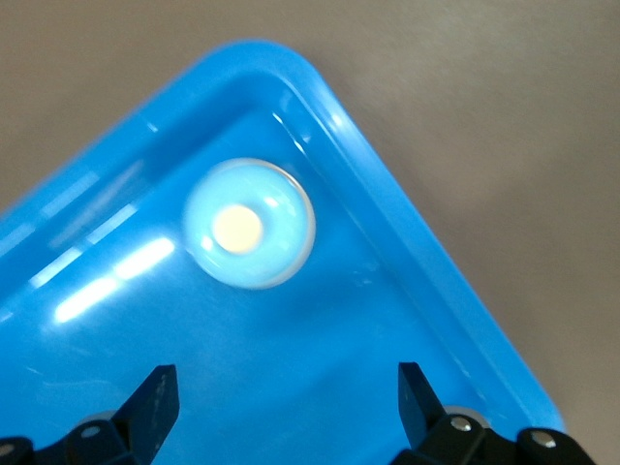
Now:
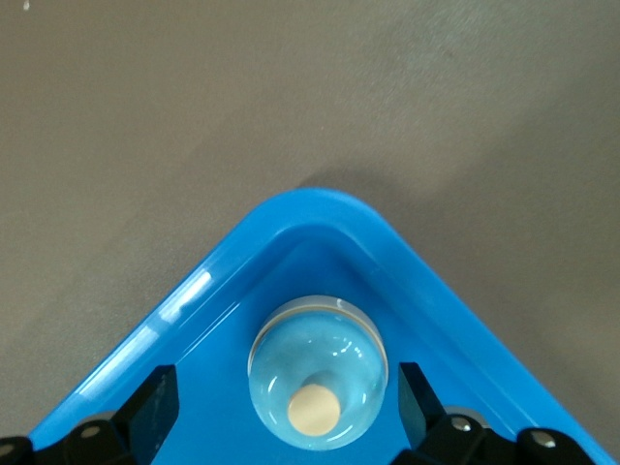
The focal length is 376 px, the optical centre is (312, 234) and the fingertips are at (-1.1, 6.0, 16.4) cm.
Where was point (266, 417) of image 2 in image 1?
[195, 241]
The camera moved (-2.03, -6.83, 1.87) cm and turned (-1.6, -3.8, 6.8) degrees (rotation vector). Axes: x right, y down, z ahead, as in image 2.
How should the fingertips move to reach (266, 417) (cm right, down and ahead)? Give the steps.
In image 1: (195, 241)
Lens distortion: small
Without the rotation = (195, 241) rotated by (1.6, 3.8, -6.8) degrees = (223, 243)
Disparity in y = 243 - 417 = -174 px
Pixels from centre = 243 - 234 = 9 px
Depth = (focal length · move down - pixels from centre · move ahead) / disparity = (376 · (-6.83) - 9 · 1.87) / (-174) = (-2568.08 - 16.83) / (-174) = -2584.91 / (-174) = 14.9 cm
Right of the camera = (x - centre x) · depth / focal length = (266 - 312) · 14.9 / 376 = -1.8 cm
Down from the camera = (y - centre y) · depth / focal length = (417 - 234) · 14.9 / 376 = 7.3 cm
Offset = (right, down, depth) - fingertips = (-1.8, 7.3, 14.9) - (-1.1, 6.0, 16.4) = (-0.7, 1.3, -1.5) cm
Is that point where the fingertips would close? maybe
